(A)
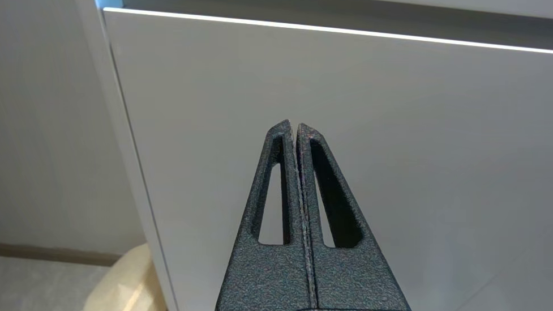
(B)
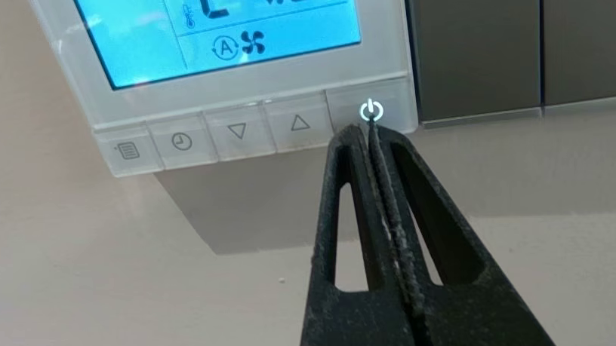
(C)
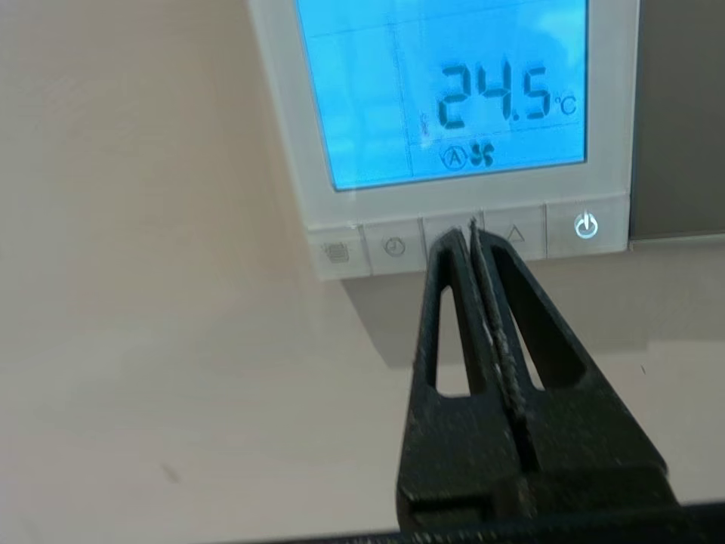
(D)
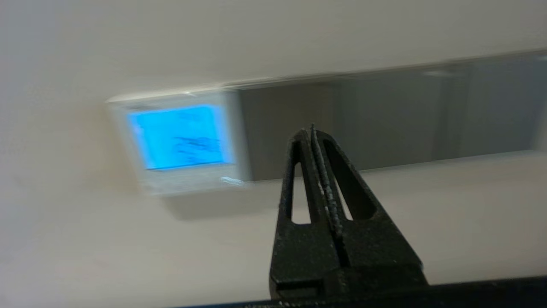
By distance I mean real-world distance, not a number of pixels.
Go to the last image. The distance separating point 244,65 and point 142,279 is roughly 246 millimetres.
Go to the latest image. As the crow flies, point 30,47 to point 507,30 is 349 millimetres.
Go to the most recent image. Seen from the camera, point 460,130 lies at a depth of 229 millimetres.
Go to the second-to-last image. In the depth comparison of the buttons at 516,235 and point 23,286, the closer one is the buttons at 516,235.
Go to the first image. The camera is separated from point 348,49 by 213 millimetres.
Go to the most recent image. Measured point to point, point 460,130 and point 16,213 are 394 millimetres apart.
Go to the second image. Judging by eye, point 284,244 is 162 millimetres from the camera.
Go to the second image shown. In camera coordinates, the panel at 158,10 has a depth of 110 millimetres.
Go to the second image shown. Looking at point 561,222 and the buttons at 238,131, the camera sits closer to the buttons at 238,131.
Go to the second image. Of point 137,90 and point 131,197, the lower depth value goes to point 137,90.
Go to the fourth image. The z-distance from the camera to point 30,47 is 192 millimetres.
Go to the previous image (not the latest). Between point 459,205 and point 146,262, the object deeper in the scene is point 146,262.
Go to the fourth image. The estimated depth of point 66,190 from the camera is 237 millimetres.
